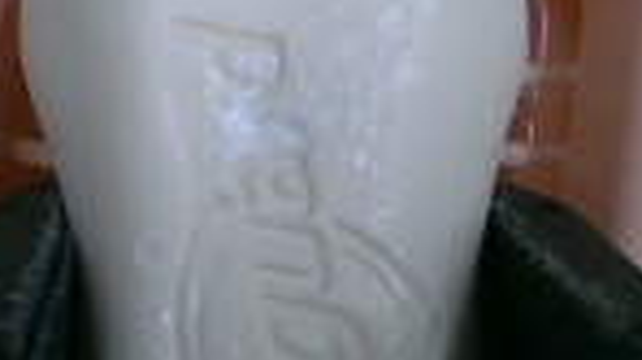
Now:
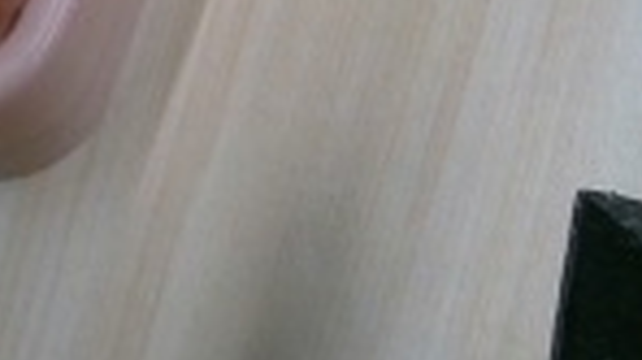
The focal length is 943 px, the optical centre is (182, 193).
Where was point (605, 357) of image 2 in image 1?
on the gripper
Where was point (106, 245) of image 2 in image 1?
out of view
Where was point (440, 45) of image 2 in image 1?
out of view
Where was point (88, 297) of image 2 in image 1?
out of view
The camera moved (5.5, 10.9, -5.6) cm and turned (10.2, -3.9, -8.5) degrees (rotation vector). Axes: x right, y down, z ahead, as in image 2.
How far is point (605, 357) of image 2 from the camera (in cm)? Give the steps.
In image 1: it moves with the camera, so can't triangulate
Estimated depth ~ 9.1 cm
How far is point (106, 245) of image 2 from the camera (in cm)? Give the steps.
In image 1: out of view, so can't triangulate
Estimated depth ~ 16.3 cm
